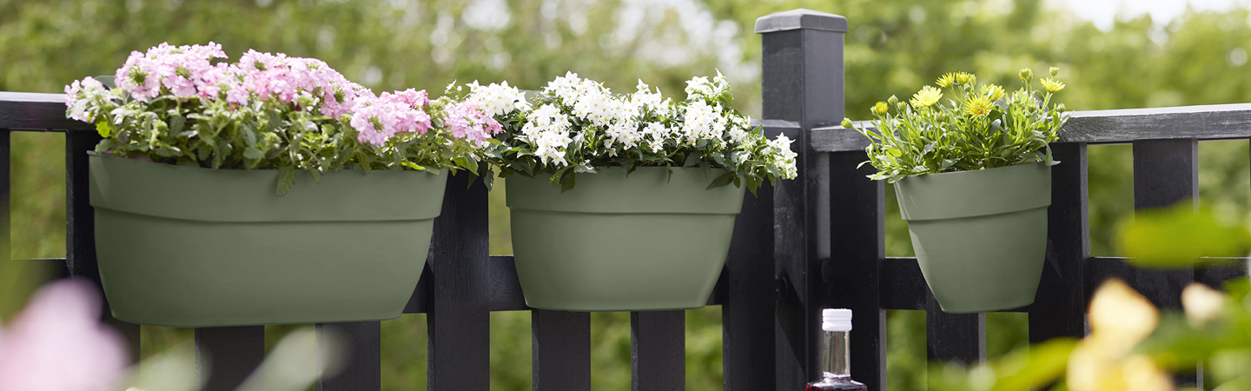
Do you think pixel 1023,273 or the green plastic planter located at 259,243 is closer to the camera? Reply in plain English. That's the green plastic planter located at 259,243.
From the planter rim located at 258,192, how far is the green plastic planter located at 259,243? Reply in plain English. The distance is about 0.07 m.
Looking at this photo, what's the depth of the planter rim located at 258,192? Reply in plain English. It's roughly 1.75 m from the lens.
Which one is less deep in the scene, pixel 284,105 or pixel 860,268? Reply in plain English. Should be pixel 284,105.
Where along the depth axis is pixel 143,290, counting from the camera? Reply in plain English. Approximately 1.76 m.
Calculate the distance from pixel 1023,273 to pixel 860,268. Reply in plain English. Estimated: 0.33 m.
